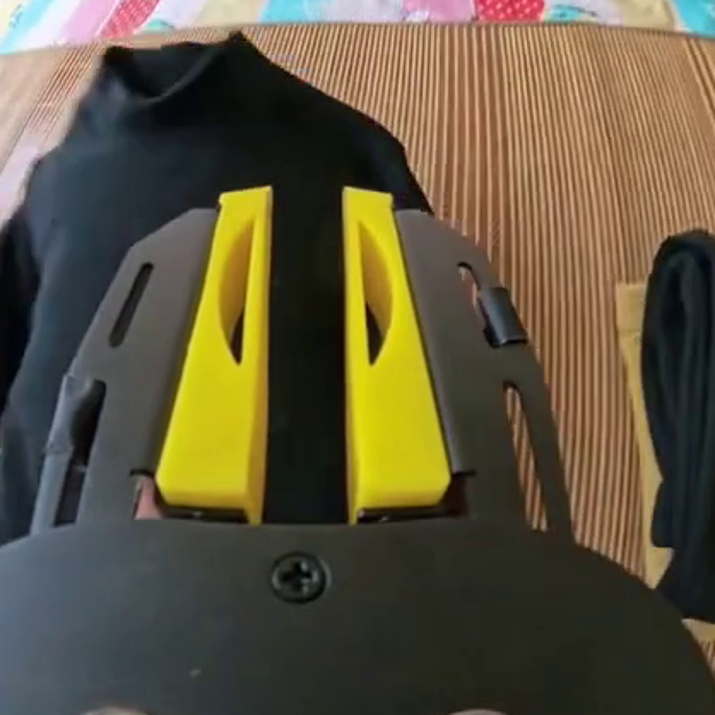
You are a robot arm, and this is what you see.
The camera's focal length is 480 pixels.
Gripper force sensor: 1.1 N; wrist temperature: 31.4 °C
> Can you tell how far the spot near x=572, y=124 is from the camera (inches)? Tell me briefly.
About 15.4 inches.
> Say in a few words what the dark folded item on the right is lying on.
on a tan item
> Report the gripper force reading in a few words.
1.1 N
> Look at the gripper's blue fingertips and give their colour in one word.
Yellow
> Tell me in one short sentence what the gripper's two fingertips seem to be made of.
They seem to be made of plastic.
